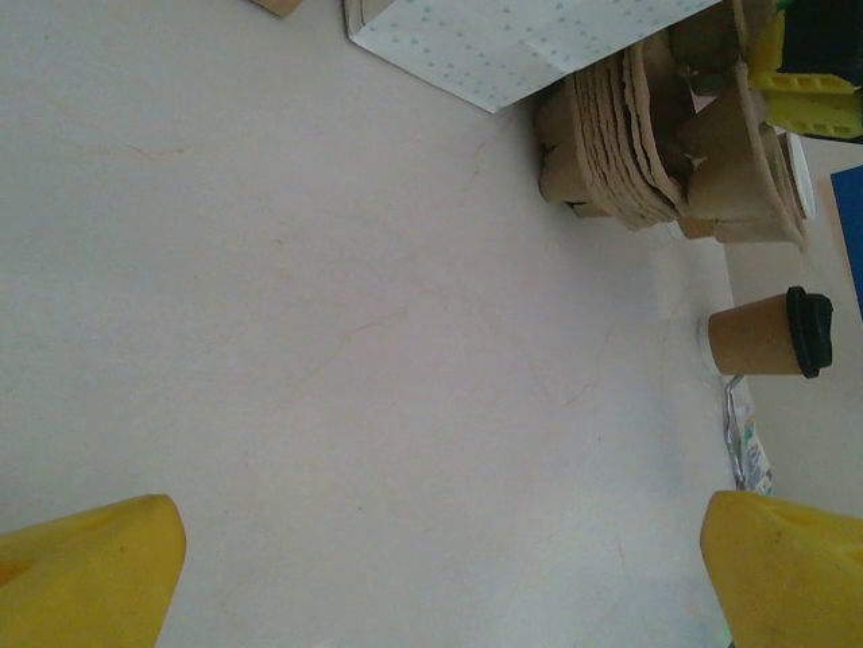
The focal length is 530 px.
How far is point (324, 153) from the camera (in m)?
0.216
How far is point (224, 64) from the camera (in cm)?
18.9
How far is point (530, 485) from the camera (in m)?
0.282
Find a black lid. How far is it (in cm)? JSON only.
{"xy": [811, 311], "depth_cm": 48.2}
